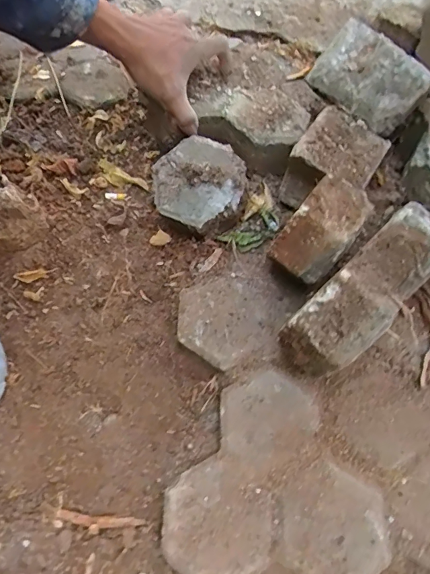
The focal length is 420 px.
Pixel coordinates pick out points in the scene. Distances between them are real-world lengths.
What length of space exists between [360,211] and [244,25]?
46.2cm

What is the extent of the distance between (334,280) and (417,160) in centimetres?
24.7

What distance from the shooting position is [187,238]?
491 mm

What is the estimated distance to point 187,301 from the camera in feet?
1.466

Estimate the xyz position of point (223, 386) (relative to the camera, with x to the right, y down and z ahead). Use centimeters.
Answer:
(0.8, 10.0, 42.2)

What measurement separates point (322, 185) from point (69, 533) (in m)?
0.395

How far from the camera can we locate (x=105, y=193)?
535mm

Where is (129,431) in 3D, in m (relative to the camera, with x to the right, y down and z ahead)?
(-0.087, 0.147, 0.426)

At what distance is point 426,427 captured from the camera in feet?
1.331

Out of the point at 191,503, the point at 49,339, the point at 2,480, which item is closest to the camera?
the point at 191,503

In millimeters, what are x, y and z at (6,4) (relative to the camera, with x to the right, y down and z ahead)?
(-184, -249, 369)

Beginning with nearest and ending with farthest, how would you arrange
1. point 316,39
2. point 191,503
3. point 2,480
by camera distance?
1. point 191,503
2. point 2,480
3. point 316,39

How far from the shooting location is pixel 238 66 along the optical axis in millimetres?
544

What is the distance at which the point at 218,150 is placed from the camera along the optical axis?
0.458 metres

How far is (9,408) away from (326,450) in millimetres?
318

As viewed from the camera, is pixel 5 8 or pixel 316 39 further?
pixel 316 39

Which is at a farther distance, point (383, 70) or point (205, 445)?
point (383, 70)

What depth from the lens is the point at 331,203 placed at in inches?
15.42

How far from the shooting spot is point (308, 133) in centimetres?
46.6

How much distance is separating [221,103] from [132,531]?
467 millimetres

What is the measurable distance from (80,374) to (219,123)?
0.332 m

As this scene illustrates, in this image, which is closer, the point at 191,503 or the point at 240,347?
the point at 191,503

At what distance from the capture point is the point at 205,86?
511mm
